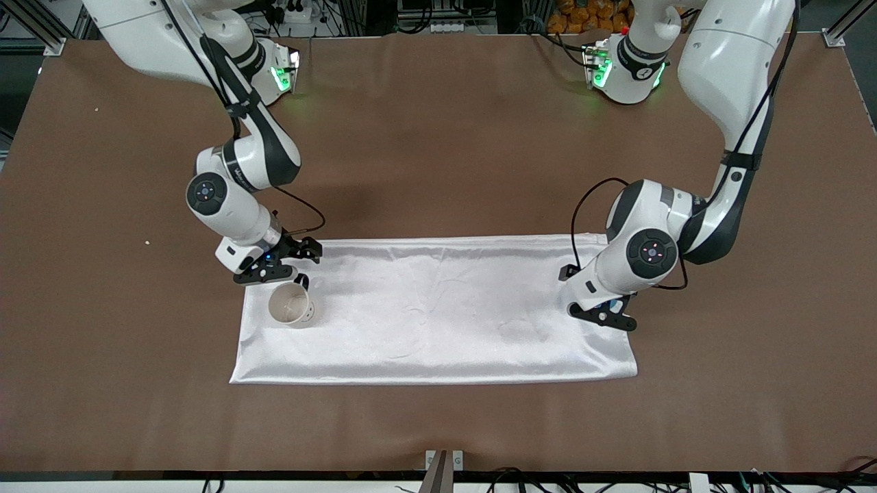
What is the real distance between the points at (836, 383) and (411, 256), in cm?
98.9
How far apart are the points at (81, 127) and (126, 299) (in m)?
0.547
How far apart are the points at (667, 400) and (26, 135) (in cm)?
178.7
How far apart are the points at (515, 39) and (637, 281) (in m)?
0.964
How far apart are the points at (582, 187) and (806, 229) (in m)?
0.554
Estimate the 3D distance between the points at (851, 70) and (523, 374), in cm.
130.4
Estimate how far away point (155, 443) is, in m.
0.979
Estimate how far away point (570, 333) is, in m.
1.034
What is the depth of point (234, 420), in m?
0.993
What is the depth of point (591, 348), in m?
1.011
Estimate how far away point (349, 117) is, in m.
1.263
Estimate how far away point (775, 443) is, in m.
0.953
